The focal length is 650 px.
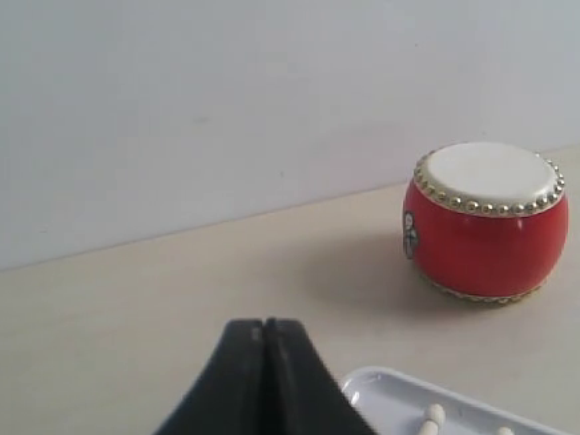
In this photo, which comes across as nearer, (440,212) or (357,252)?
(440,212)

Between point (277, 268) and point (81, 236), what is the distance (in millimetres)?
208

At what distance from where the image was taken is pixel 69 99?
59.4 cm

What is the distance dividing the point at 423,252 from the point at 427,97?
22.0cm

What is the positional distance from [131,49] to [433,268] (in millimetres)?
335

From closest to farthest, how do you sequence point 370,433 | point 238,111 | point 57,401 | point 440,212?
point 370,433
point 57,401
point 440,212
point 238,111

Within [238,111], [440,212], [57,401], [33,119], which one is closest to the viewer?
[57,401]

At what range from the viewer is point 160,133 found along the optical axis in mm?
642

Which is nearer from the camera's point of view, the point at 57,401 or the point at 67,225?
the point at 57,401

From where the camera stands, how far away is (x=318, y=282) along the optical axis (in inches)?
24.62

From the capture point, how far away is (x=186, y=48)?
605 millimetres

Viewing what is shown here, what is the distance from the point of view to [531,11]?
0.712 meters

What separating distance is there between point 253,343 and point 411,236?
50.1cm

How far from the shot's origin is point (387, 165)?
761 mm

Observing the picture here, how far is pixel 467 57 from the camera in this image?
71.8cm

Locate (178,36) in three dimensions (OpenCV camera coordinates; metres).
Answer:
(-0.103, -0.167, 0.596)

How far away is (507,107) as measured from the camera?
77.3 cm

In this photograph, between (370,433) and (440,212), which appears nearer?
(370,433)

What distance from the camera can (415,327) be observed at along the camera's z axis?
22.29 inches

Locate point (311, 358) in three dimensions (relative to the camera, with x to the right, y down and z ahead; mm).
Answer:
(3, 22, 101)

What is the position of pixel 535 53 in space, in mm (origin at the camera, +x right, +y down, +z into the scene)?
(275, -184, 745)

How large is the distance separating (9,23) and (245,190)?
11.31 inches

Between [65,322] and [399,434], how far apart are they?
1.017 feet
